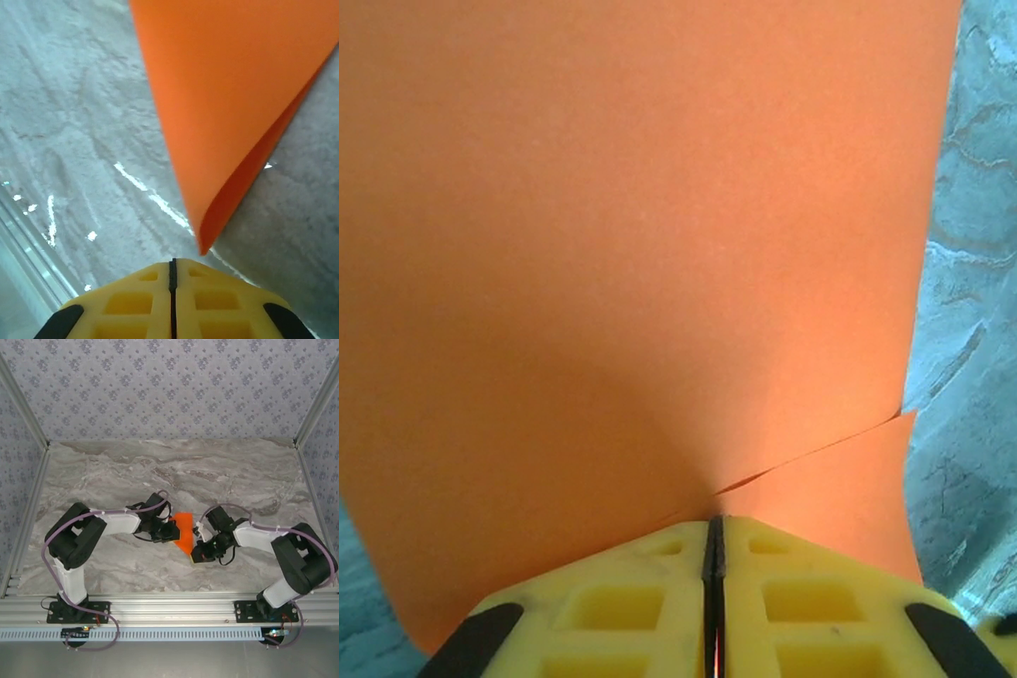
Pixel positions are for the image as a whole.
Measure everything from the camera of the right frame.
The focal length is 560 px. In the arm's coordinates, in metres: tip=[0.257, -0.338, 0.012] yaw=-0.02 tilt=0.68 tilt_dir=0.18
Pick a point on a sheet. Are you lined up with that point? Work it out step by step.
Sheet: pixel (599, 240)
Spot straight below the gripper: (707, 544)
Gap right in the picture ≈ -0.017 m
Gap up in the picture ≈ 0.053 m
Picture right, in the arm's axes = (cos(yaw), sin(yaw)) = (cos(-0.02), sin(-0.02)) = (1.000, -0.020)
Picture up, in the arm's axes = (-sin(yaw), cos(yaw)) = (0.020, 1.000)
Move = gap right × picture right + gap up × picture up = -0.017 × (1.000, -0.020) + 0.053 × (0.020, 1.000) = (-0.016, 0.053) m
Goal = tip + move = (0.257, -0.338) + (-0.016, 0.053) = (0.241, -0.285) m
Distance to move = √((-0.016)² + 0.053²) = 0.055 m
Lined up (within 0.02 m)? 0.055 ≥ 0.02, so no
